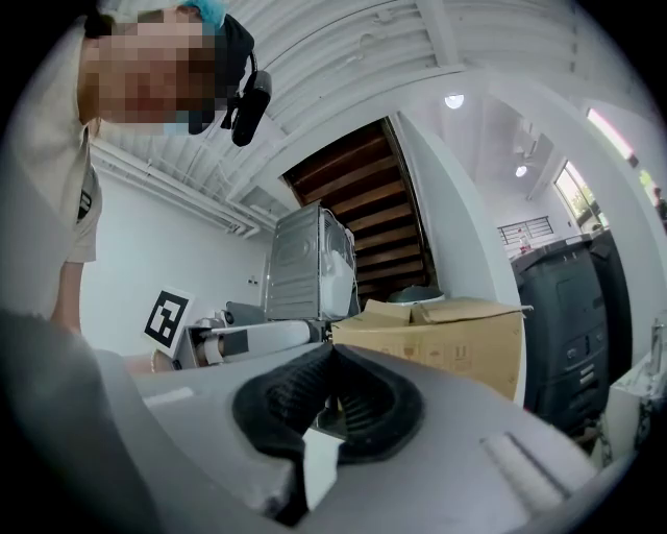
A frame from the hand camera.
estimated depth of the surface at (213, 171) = 62.7 inches.
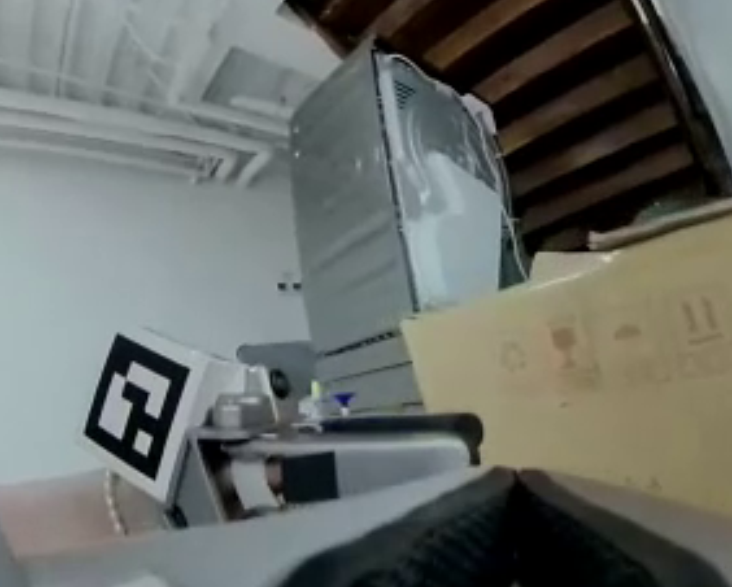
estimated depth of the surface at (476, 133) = 48.6 inches.
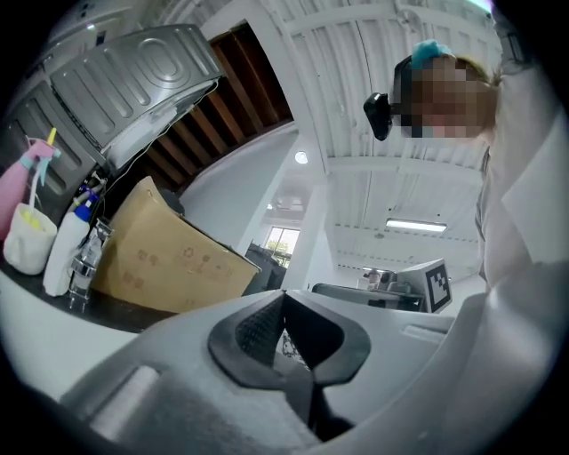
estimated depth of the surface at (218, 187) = 55.9 inches.
